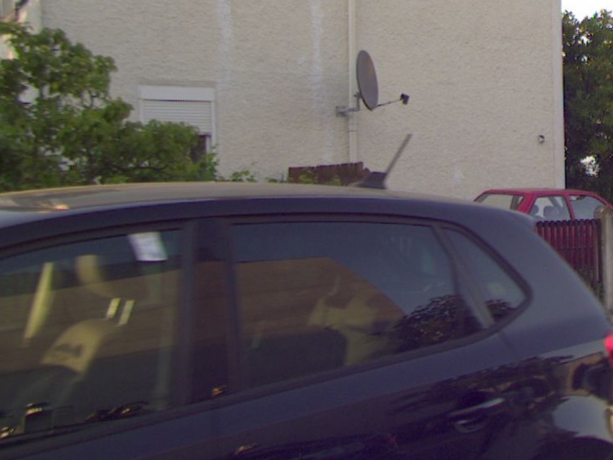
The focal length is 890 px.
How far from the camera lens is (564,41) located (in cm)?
1715

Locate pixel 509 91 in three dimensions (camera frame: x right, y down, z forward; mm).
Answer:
(3398, -2245, 14715)

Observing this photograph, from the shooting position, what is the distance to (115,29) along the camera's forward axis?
472 inches

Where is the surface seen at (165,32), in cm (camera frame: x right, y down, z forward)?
(-179, -248, 1224)

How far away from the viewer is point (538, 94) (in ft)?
49.3

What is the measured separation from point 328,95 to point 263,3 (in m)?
1.55

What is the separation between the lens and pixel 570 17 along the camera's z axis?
17.9m

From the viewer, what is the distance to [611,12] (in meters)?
17.7

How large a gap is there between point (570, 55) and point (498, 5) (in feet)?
11.6

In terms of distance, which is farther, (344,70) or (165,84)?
(344,70)

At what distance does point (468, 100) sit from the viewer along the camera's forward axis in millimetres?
14355

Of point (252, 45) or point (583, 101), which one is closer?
point (252, 45)

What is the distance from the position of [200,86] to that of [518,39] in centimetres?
563

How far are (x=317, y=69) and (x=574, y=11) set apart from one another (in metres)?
7.40

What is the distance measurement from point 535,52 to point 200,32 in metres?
5.85

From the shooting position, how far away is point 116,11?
11962 mm

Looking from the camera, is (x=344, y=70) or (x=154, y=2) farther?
(x=344, y=70)

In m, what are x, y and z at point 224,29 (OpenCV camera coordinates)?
(-1.08, -2.64, 12.60)

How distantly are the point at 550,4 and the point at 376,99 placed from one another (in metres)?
4.07

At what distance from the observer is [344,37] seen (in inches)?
524

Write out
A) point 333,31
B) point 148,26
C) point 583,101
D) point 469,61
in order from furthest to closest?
point 583,101 → point 469,61 → point 333,31 → point 148,26

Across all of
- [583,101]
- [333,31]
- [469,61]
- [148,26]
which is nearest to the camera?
[148,26]

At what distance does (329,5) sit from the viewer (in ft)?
43.3
